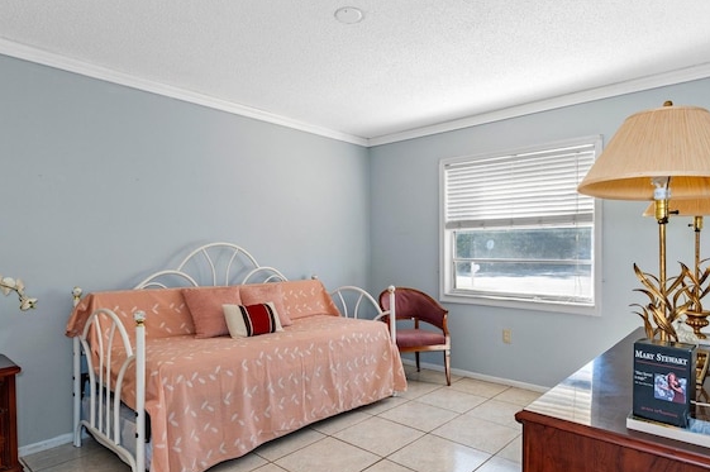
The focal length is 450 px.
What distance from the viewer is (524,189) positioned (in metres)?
3.74

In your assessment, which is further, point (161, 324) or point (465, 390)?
point (465, 390)

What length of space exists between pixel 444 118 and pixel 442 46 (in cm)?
152

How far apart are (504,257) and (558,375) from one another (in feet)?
3.46

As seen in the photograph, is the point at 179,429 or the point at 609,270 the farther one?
the point at 609,270

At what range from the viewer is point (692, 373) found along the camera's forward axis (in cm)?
98

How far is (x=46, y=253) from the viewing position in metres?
2.78

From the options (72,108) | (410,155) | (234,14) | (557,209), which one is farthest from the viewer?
(410,155)

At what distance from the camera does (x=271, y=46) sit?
2627 millimetres

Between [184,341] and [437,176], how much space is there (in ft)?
8.80

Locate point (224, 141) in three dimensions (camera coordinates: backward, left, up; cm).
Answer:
(-366, 105, 77)

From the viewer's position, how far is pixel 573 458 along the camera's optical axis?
1094 millimetres

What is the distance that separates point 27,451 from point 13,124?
1.91 m

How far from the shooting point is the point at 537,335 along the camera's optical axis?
3639 millimetres

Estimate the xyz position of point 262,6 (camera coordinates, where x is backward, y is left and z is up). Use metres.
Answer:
(-2.20, 0.45, 1.13)

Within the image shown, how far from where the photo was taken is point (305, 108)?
3794mm

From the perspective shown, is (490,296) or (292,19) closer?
(292,19)

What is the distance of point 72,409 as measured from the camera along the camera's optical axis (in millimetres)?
2868

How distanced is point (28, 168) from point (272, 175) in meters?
1.76

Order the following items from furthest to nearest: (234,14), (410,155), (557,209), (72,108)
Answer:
(410,155)
(557,209)
(72,108)
(234,14)

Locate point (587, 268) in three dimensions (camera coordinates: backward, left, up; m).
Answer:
(-3.44, -1.83, -0.26)

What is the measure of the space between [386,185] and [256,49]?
2.34 meters

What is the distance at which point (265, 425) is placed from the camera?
2.68 m
